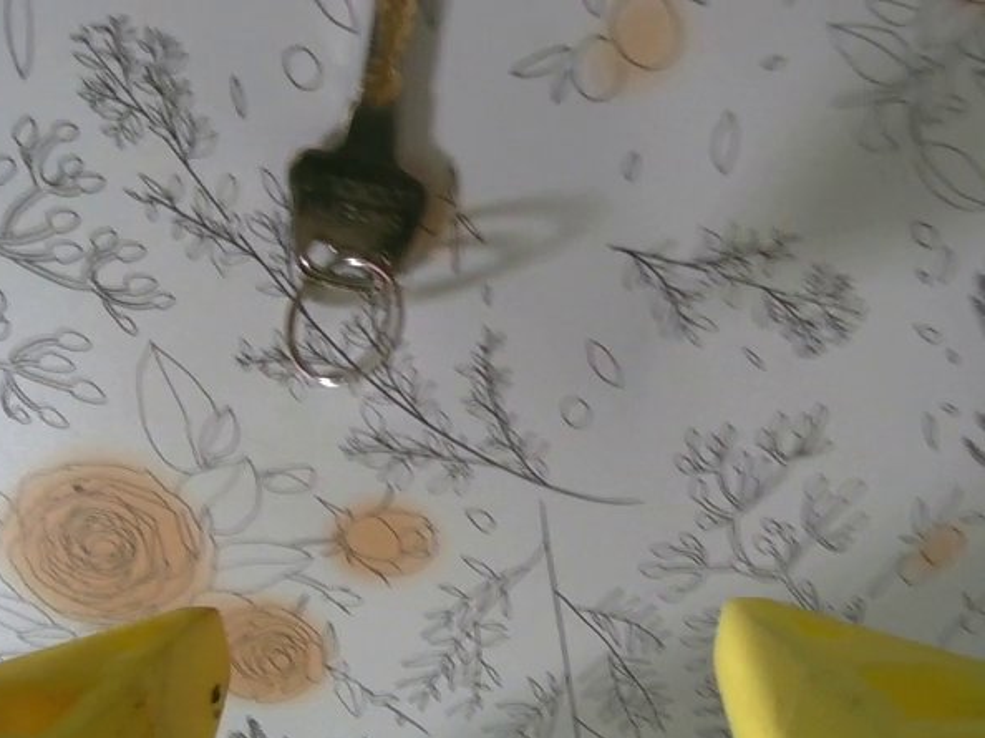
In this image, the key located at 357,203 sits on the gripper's left.
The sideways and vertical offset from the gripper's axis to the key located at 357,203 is 2 centimeters left and 5 centimeters up.
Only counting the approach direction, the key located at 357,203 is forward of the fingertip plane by 4 centimeters.
